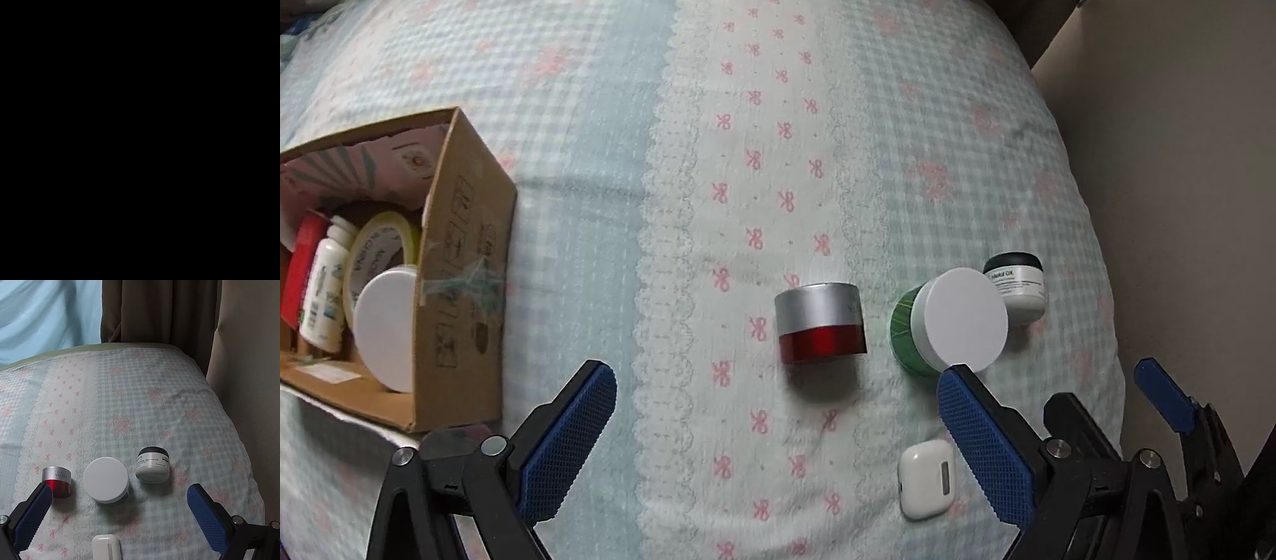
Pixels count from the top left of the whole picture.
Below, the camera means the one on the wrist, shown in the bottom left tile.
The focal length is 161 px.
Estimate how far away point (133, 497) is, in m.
0.256
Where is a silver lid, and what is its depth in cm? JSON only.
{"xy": [55, 473], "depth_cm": 24.2}
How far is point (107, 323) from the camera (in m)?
0.544
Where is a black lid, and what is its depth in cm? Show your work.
Pixel: (154, 450)
Endpoints: (140, 450), (167, 452)
Size in the image = √((167 - 140)² + (452 - 450)²) = 27 px
True size ≈ 4.3 cm
Depth = focal length × true size / size in the image = 161 × 4.3 / 27 = 25.6 cm
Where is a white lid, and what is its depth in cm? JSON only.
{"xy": [106, 480], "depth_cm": 22.3}
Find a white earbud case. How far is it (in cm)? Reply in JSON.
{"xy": [106, 551], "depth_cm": 19.7}
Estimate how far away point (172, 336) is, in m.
0.572
